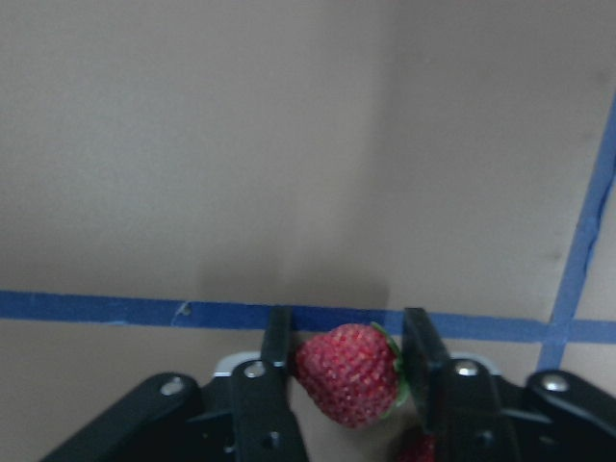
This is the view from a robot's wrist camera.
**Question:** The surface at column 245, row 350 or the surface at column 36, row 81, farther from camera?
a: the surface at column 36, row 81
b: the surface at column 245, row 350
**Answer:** b: the surface at column 245, row 350

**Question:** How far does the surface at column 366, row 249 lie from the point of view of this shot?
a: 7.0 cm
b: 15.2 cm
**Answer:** b: 15.2 cm

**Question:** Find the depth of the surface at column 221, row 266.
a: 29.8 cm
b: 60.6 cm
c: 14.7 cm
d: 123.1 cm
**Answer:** c: 14.7 cm

